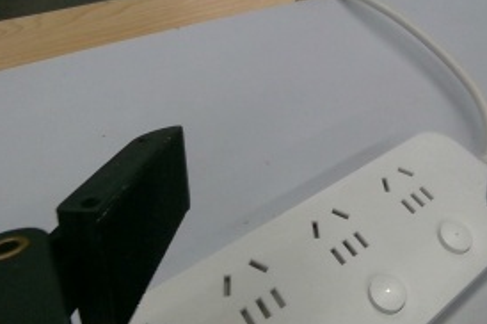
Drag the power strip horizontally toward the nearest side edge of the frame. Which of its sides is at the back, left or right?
Left

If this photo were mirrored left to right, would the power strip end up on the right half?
No

